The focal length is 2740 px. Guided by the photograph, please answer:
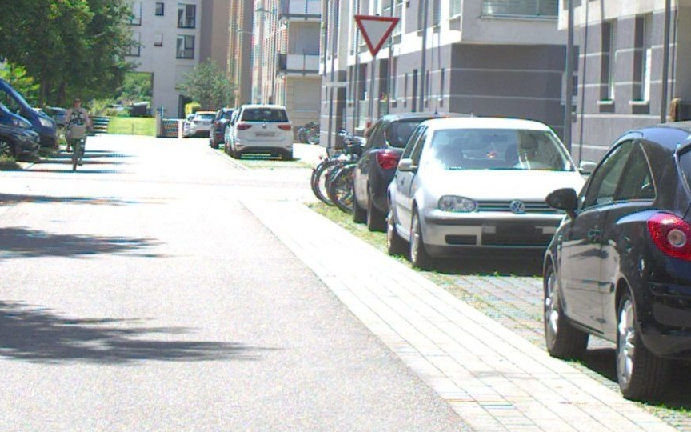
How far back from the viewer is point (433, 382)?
595 inches

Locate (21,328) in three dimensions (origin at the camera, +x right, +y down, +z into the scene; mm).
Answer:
(-2173, 750, 18306)

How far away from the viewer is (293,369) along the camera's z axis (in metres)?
15.8

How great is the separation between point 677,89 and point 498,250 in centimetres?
1517

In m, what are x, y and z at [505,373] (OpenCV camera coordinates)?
(0.91, 0.89, 15.75)

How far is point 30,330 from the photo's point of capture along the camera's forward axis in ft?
59.8

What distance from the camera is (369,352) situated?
55.7 ft

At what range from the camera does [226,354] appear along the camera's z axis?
54.7 ft

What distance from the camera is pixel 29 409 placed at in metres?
13.4

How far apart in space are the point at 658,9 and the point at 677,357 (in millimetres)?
28218

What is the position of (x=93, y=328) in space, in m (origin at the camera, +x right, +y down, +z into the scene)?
(-1.70, 0.75, 18.46)

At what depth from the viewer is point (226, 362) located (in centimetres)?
1607

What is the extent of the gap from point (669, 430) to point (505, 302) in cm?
826

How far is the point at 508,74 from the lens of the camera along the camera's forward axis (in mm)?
65584

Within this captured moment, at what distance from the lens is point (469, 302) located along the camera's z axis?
2145 cm
